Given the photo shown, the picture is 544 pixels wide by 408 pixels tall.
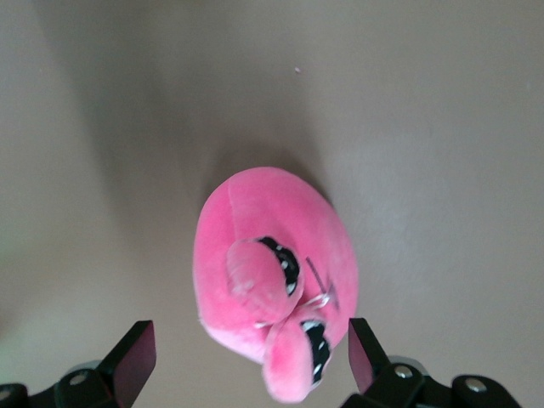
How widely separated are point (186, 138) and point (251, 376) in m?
0.30

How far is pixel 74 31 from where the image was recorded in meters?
0.39

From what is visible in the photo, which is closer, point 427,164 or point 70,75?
point 427,164

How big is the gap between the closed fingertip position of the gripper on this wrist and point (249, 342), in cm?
9.5

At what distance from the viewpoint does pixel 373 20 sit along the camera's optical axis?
13.08 inches

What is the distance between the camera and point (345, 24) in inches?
13.27

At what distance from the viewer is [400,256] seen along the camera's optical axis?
1.180 feet

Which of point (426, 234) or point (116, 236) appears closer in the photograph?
point (426, 234)

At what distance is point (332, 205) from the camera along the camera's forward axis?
36.4 centimetres

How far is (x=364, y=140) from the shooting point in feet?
1.15

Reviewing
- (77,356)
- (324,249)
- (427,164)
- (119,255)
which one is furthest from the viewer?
(77,356)

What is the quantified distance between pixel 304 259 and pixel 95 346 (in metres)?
0.36

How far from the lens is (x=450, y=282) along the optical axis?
355 millimetres

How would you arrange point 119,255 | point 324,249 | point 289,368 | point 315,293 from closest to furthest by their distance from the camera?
point 289,368 < point 315,293 < point 324,249 < point 119,255

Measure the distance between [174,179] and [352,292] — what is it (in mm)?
238

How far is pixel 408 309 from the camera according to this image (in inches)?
14.42

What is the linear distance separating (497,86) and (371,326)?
0.933 feet

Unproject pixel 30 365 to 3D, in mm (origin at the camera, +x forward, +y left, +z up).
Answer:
(466, 348, -230)

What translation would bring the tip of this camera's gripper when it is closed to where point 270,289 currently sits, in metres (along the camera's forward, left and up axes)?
(0.024, -0.009, 0.012)

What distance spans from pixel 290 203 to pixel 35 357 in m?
0.46

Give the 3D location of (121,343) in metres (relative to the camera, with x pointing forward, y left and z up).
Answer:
(0.126, 0.059, -0.054)

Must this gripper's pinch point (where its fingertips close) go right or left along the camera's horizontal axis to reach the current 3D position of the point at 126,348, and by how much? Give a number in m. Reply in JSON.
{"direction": "left", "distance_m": 0.045}

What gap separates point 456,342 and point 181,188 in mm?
359

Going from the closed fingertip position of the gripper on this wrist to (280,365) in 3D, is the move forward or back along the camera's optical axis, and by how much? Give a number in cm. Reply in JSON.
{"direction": "forward", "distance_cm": 3.9}

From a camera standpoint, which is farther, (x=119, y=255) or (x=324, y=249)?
(x=119, y=255)

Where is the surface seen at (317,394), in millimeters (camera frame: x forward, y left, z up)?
(400, -53, -232)

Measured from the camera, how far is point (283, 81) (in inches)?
13.98
